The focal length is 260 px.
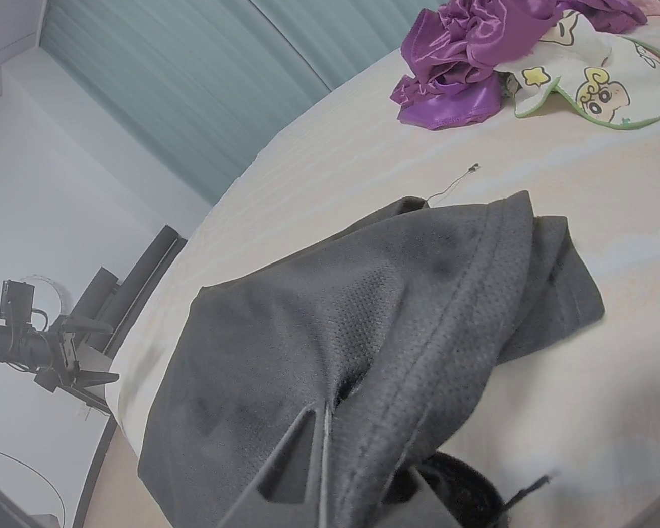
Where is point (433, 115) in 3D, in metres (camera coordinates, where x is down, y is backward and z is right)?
(-0.145, -0.225, 0.101)

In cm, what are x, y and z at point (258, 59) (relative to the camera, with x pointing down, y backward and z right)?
(-125.2, -132.3, -43.3)

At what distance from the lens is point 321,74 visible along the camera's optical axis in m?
1.339

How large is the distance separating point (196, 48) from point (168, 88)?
426 millimetres

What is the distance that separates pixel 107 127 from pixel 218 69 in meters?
1.294

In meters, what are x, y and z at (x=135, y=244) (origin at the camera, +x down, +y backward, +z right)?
(-0.187, -2.084, -1.811)

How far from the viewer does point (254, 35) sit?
120.7 cm

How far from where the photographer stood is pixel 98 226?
1841 mm

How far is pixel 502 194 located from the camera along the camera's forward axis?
0.134 meters

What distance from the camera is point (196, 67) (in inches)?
55.13

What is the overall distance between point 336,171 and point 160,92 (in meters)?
2.164

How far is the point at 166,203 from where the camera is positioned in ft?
6.885

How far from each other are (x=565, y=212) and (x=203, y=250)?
25.30 inches

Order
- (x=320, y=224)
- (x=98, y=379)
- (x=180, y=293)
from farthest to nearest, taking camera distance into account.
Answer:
1. (x=180, y=293)
2. (x=98, y=379)
3. (x=320, y=224)

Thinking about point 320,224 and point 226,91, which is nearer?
point 320,224

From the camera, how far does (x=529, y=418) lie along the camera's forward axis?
0.065 m

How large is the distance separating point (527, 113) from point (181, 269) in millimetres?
739

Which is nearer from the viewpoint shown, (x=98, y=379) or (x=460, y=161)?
(x=460, y=161)

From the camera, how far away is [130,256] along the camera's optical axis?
2.035 metres

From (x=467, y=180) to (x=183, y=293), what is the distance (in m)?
0.510

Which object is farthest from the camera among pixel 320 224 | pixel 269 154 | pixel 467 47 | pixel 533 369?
pixel 269 154

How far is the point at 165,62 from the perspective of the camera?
4.500 feet

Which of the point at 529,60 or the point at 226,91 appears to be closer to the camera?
the point at 529,60
